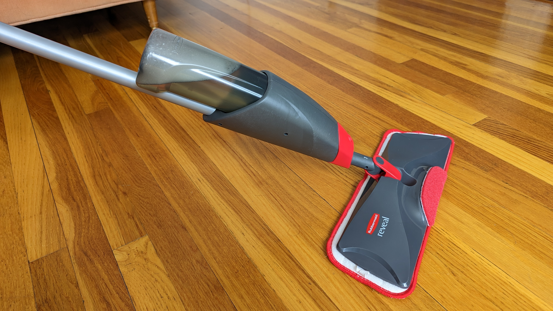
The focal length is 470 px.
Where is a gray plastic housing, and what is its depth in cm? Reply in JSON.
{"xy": [395, 208], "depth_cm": 74.2}
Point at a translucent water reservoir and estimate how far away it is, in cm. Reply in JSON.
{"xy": [197, 73], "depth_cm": 62.1}
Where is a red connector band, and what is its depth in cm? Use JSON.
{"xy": [344, 149], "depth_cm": 75.2}
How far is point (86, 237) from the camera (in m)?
0.791
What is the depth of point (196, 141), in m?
0.989
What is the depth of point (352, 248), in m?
0.710
